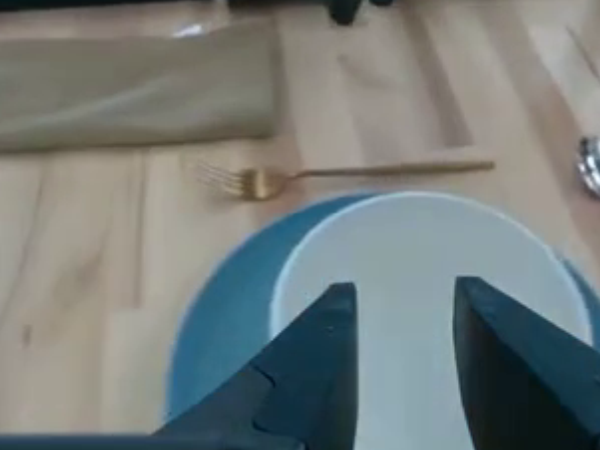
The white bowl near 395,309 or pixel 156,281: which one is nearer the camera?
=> The white bowl near 395,309
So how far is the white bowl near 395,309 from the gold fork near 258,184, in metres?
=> 0.153 metres
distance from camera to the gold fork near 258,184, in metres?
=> 0.458 metres
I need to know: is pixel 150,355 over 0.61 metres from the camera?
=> Nope
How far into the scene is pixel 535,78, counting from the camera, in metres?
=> 0.530 metres
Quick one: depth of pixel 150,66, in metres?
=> 0.529 metres
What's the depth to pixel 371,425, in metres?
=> 0.303 metres
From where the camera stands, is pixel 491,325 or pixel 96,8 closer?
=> Pixel 491,325
